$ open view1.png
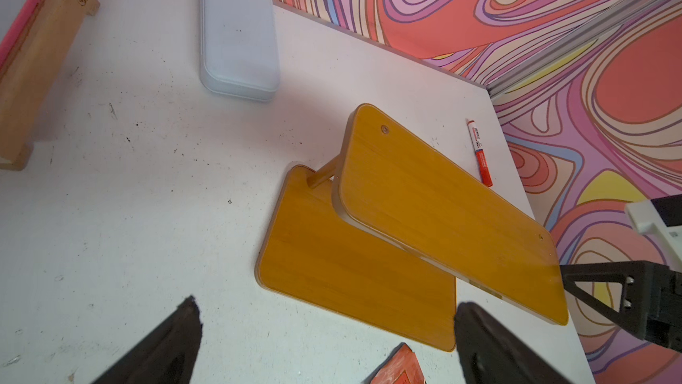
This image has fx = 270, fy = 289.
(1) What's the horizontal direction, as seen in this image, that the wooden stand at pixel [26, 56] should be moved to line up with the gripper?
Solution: right
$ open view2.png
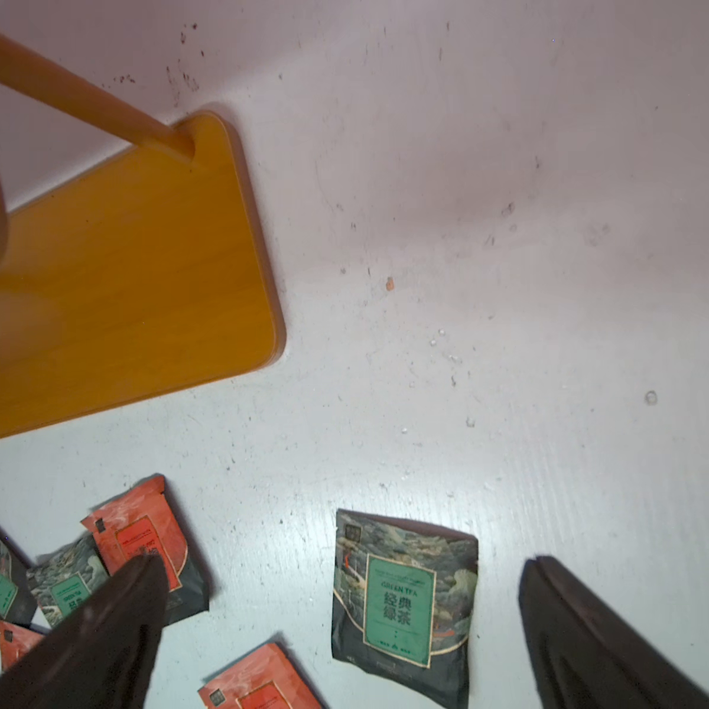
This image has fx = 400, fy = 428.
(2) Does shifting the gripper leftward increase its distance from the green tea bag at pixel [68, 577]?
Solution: no
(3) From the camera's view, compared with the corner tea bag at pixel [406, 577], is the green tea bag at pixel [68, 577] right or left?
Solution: left
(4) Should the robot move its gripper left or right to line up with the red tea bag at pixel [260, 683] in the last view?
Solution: left
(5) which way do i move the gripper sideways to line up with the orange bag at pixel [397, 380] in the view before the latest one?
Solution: right
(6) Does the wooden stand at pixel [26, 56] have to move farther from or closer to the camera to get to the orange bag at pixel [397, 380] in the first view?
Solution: farther
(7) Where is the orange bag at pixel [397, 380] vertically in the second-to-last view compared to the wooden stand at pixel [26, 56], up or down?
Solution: down
